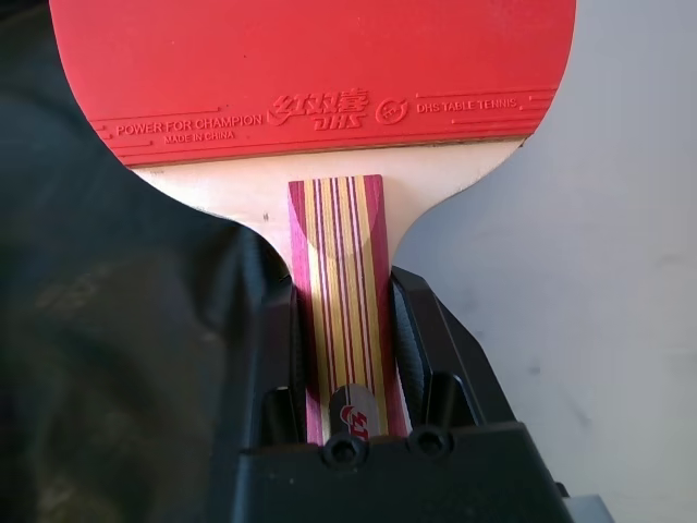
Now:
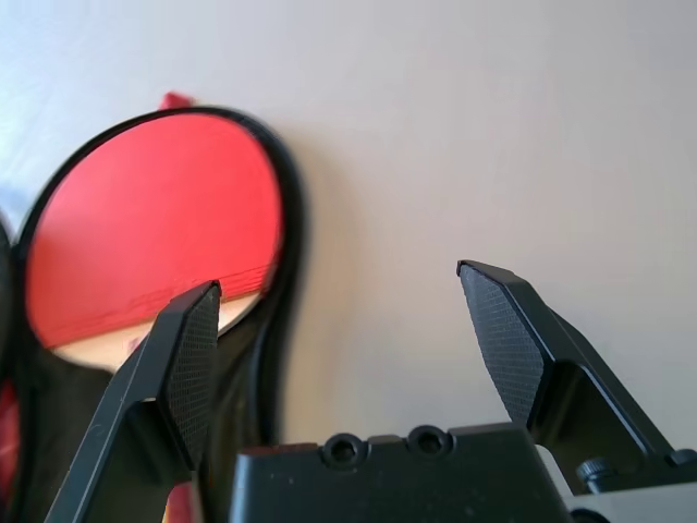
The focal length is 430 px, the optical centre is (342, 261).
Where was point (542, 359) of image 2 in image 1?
on the gripper
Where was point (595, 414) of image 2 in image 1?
on the gripper
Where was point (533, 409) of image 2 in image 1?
on the gripper
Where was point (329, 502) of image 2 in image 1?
on the gripper
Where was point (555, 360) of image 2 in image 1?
on the gripper
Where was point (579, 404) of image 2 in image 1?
on the gripper
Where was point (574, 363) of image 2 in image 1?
on the gripper
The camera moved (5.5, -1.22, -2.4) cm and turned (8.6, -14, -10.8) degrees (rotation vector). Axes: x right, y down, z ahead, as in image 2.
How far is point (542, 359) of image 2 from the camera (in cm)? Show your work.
In image 1: it moves with the camera, so can't triangulate
Estimated depth ≈ 8.3 cm
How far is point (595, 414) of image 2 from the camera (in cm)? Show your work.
In image 1: it moves with the camera, so can't triangulate
Estimated depth ≈ 7.7 cm
